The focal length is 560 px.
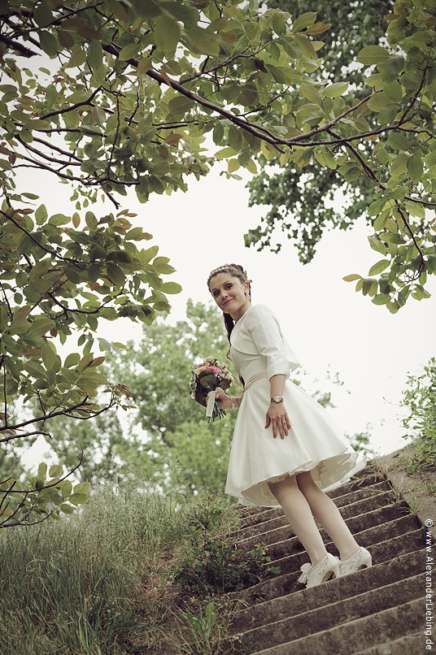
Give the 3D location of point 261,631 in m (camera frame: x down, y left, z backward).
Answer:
(1.60, -0.23, -2.96)

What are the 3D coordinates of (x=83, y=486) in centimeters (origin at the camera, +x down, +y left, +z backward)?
(93, 79, -329)

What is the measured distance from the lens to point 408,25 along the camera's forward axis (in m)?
2.34

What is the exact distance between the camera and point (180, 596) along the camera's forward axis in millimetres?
3785

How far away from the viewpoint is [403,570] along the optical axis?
9.96ft

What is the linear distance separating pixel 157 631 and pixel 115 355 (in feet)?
54.2

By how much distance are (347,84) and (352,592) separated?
8.41 feet

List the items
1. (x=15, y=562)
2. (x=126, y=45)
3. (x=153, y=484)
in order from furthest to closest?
(x=153, y=484) > (x=15, y=562) > (x=126, y=45)

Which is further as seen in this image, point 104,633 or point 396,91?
point 104,633

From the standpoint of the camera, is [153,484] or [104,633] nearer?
[104,633]

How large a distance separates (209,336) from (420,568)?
60.6ft

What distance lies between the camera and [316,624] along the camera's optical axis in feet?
9.33

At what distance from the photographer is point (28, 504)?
331 cm

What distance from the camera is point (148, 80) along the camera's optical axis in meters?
3.06

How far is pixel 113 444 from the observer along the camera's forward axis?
72.5ft

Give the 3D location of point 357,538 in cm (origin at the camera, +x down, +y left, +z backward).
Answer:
(147, -97, -391)

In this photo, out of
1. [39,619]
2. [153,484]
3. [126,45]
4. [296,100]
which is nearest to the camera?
[126,45]

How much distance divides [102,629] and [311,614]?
133 cm

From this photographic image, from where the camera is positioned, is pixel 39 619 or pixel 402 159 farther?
pixel 39 619

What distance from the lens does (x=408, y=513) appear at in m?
4.05

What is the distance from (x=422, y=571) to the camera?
299 centimetres

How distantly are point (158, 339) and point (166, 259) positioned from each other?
18.9 m

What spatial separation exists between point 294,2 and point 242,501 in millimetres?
8649
